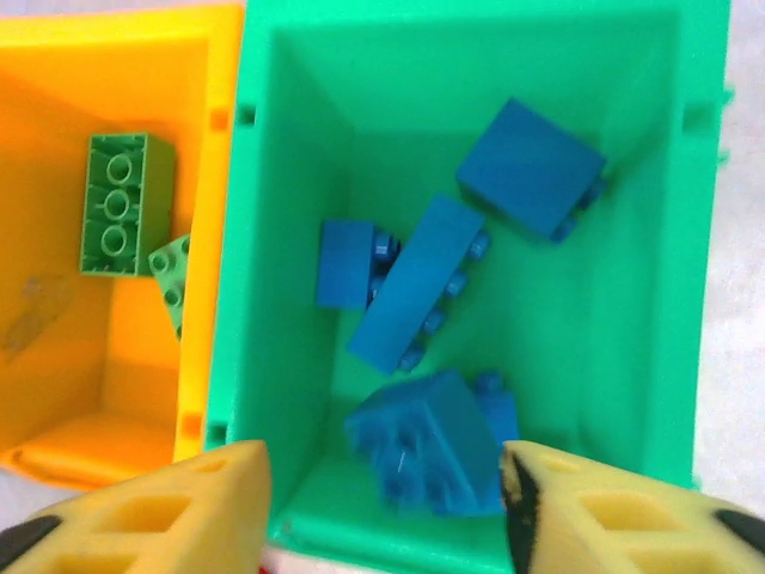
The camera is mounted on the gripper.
Name the object, the blurred blue brick at (x=436, y=445) or the orange bin at (x=72, y=72), that is closer to the gripper's fingertips.
Answer: blurred blue brick
Given that the green bin at (x=359, y=72) won't move, must the orange bin at (x=72, y=72) go left or right to reach it?
Answer: right
Answer down or up: on screen, which way is the blurred blue brick at (x=436, y=445) from the green bin at (x=359, y=72)?
Answer: down
